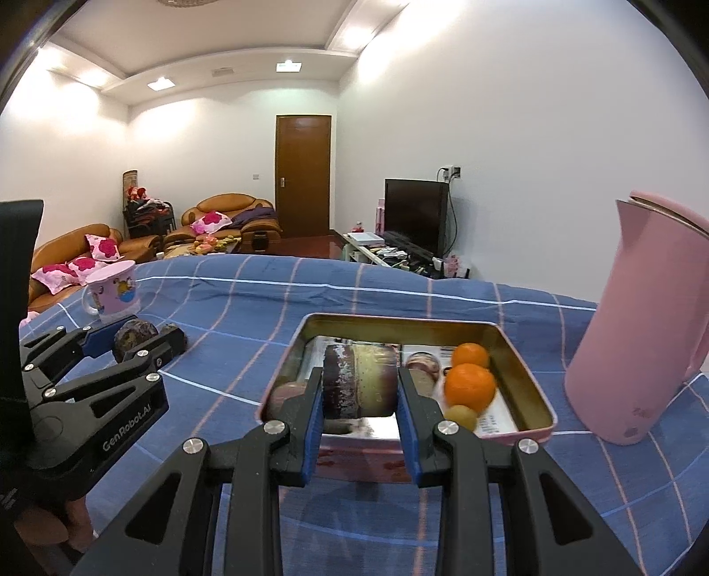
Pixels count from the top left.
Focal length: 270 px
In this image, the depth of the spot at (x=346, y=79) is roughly 308.2 centimetres.
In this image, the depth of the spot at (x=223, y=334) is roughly 31.2 centimetres.
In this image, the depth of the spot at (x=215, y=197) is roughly 336.5 centimetres.
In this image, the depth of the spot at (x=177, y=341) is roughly 15.0 centimetres.
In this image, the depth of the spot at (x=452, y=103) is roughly 131.3 centimetres.
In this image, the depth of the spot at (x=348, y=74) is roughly 294.2 centimetres.
